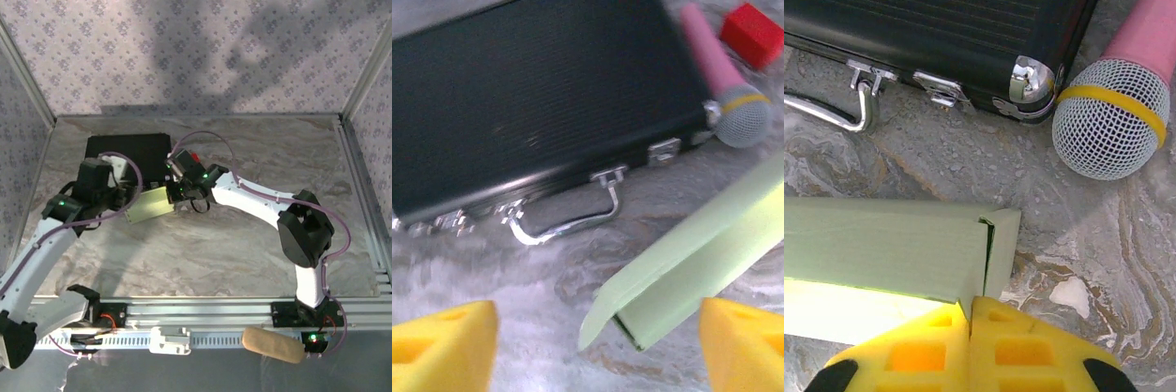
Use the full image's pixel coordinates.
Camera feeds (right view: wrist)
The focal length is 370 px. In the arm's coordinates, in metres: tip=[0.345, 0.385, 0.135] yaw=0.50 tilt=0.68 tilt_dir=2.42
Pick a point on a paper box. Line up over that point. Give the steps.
Paper box: at (825, 251)
Where the gripper would land: (1025, 283)
Gap right in the picture: about -0.033 m
Gap up in the picture: about 0.018 m
Picture right, in the arm's axes = (cos(yaw), sin(yaw)) = (cos(0.50), sin(0.50)) = (0.878, 0.479)
Picture up, in the arm's axes = (-sin(yaw), cos(yaw)) = (-0.479, 0.878)
Move = gap right * picture right + gap up * picture up = -0.033 * (0.878, 0.479) + 0.018 * (-0.479, 0.878) = (-0.038, 0.000) m
Goal = tip + move = (0.345, 0.385) + (-0.038, 0.000) = (0.307, 0.385) m
Length of the move = sqrt((-0.038)^2 + 0.000^2) = 0.038 m
Lined up before moving (within 0.02 m)? 0.038 >= 0.02, so no
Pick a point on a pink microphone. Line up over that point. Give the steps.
Pink microphone: at (1115, 110)
Where the gripper would land: (1025, 283)
Gap right in the picture: about 0.047 m
Gap up in the picture: about 0.074 m
Picture right, in the arm's axes = (cos(yaw), sin(yaw)) = (cos(0.50), sin(0.50)) = (0.878, 0.479)
Picture up, in the arm's axes = (-sin(yaw), cos(yaw)) = (-0.479, 0.878)
Move = gap right * picture right + gap up * picture up = 0.047 * (0.878, 0.479) + 0.074 * (-0.479, 0.878) = (0.006, 0.087) m
Goal = tip + move = (0.345, 0.385) + (0.006, 0.087) = (0.351, 0.472) m
Length of the move = sqrt(0.006^2 + 0.087^2) = 0.087 m
Lined up before moving (within 0.02 m)? 0.087 >= 0.02, so no
